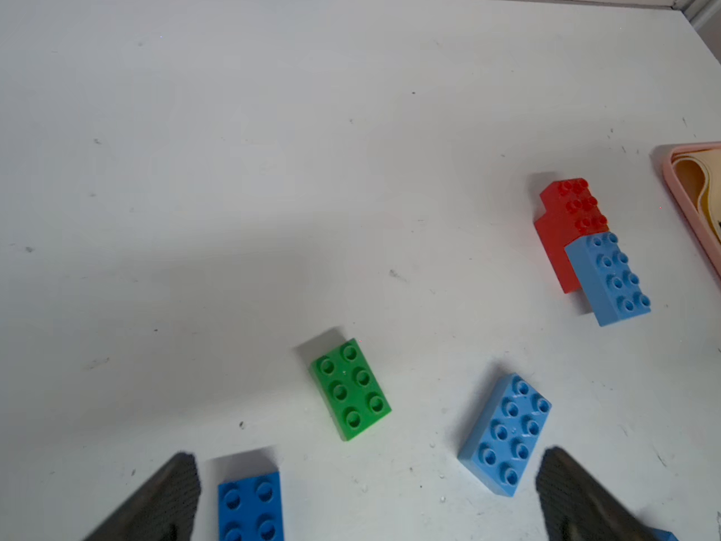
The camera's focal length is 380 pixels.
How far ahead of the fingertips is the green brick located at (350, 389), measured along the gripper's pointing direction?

The green brick located at (350, 389) is 107 mm ahead.

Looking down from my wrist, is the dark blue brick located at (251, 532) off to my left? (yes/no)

Yes.

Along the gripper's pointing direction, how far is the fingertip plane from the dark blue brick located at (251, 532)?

I'd say 49 mm.

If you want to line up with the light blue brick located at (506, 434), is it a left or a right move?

I'd say right.

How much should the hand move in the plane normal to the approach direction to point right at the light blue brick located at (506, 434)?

To line the gripper up with the light blue brick located at (506, 434) in its own frame, it should move 88 mm right and 112 mm down.

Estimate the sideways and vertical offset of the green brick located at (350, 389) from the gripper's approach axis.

To center the green brick located at (350, 389) on the tool axis, the gripper moves 8 mm left and 84 mm down.

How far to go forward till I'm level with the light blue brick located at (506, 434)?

Something like 99 mm.

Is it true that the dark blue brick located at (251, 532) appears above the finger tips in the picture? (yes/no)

No.

